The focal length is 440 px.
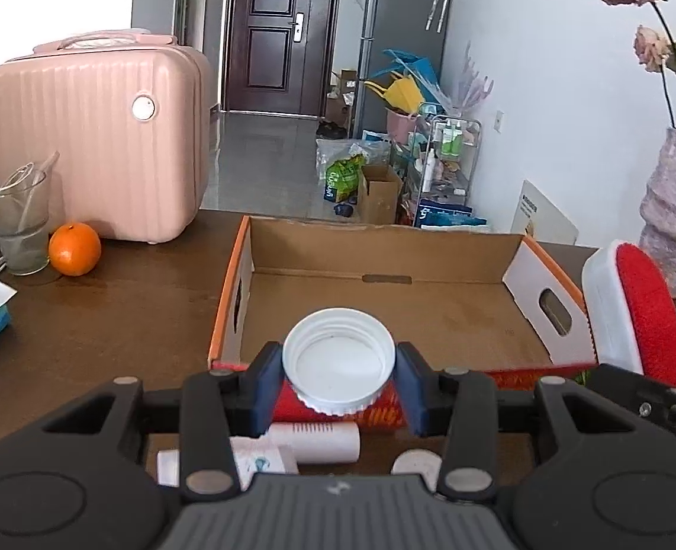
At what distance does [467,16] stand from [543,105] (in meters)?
1.215

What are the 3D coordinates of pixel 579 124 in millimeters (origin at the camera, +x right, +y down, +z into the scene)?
(742, -448, 1153)

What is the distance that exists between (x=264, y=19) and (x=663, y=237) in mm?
4572

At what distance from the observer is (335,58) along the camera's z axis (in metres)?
4.282

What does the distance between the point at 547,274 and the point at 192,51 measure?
1.623 ft

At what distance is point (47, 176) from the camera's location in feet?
1.433

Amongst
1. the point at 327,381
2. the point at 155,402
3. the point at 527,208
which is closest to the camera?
the point at 155,402

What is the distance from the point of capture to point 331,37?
4165 mm

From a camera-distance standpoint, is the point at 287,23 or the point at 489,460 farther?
the point at 287,23

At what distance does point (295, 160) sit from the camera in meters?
3.364

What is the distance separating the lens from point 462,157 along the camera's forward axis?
1981mm

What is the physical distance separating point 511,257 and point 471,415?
0.473 m

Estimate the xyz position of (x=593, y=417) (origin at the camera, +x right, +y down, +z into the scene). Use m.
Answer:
(0.055, 0.032, 0.081)

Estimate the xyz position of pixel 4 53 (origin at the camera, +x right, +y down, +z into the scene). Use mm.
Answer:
(-2311, -1465, 2107)

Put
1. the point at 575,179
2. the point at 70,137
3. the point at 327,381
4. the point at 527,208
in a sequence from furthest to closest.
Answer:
the point at 527,208 → the point at 575,179 → the point at 70,137 → the point at 327,381

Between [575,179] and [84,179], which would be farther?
[575,179]

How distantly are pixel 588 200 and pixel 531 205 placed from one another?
321 millimetres

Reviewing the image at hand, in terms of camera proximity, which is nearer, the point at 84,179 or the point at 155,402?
the point at 155,402

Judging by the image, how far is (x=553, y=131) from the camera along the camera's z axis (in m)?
1.319

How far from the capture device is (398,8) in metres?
2.558

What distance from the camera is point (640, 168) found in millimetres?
881

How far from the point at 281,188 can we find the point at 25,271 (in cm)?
246.8

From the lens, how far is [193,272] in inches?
19.16
